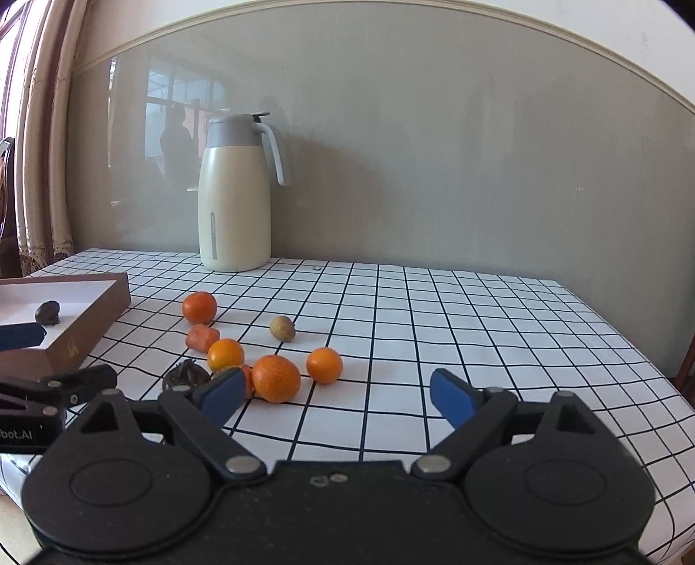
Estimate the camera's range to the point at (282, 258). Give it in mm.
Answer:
630 mm
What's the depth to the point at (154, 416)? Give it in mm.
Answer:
76 mm
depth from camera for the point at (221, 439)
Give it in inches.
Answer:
2.5 in
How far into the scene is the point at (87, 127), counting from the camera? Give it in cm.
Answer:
60.5 cm
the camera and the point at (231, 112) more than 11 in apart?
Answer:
yes
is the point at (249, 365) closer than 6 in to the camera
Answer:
no
